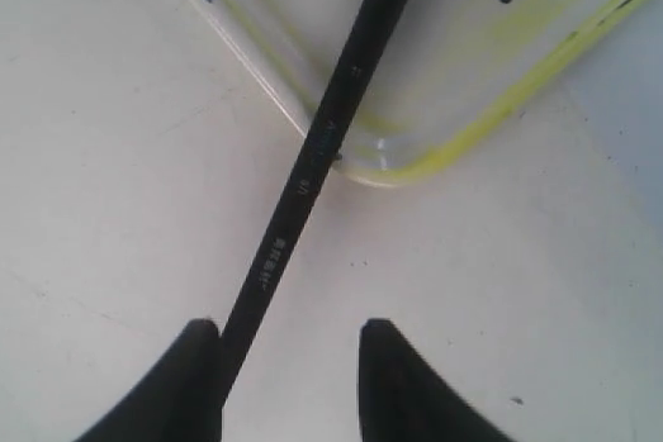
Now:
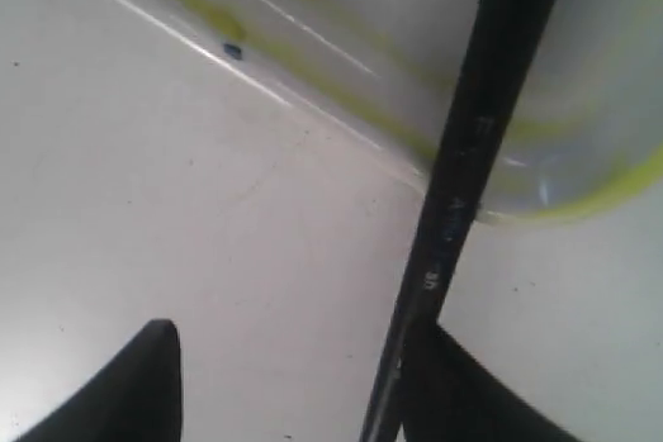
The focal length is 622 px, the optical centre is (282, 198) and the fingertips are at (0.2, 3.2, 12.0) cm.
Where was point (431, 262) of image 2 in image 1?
[306, 171]
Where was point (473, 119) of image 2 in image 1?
[350, 67]
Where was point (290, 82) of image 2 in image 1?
[238, 33]
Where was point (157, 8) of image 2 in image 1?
out of view
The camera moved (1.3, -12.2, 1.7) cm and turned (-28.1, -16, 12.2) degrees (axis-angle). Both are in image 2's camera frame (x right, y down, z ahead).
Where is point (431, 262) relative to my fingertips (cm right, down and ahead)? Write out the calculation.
Same point in image 1: (306, 171)
Lens distortion: small
With the camera's turn undone = (306, 171) rotated by (28.1, 16, -12.2) degrees = (463, -209)
Disparity in y = -209 - 262 = -471 px
Pixels from centre = -209 - 198 = -407 px
Depth = (focal length * move down - pixels from centre * move ahead) / disparity = (622 * (-12.2) - (-407) * 1.7) / (-471) = (-7588.4 - (-691.9)) / (-471) = -6896.5 / (-471) = 14.6 cm
Right of the camera = (x - centre x) * depth / focal length = (431 - 282) * 14.6 / 622 = 3.5 cm
Down from the camera = (y - centre y) * depth / focal length = (262 - 198) * 14.6 / 622 = 1.5 cm
From the fingertips = (right, down, depth) - fingertips = (3.5, 1.5, 14.6) - (0.2, 3.2, 12.0) = (3.3, -1.7, 2.6) cm
Is that point where the fingertips would close? no
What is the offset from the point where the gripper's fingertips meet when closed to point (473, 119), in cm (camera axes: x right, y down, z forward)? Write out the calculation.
Same point in image 1: (350, 67)
Lens distortion: small
With the camera's turn undone = (350, 67) rotated by (28.1, 16, -12.2) degrees = (505, -395)
Disparity in y = -395 - 119 = -514 px
Pixels from centre = -395 - 198 = -593 px
Depth = (focal length * move down - pixels from centre * move ahead) / disparity = (622 * (-12.2) - (-593) * 1.7) / (-514) = (-7588.4 - (-1008.1)) / (-514) = -6580.3 / (-514) = 12.8 cm
Right of the camera = (x - centre x) * depth / focal length = (473 - 282) * 12.8 / 622 = 3.9 cm
Down from the camera = (y - centre y) * depth / focal length = (119 - 198) * 12.8 / 622 = -1.6 cm
From the fingertips = (right, down, depth) - fingertips = (3.9, -1.6, 12.8) - (0.2, 3.2, 12.0) = (3.7, -4.8, 0.8) cm
Is that point where the fingertips would close? no
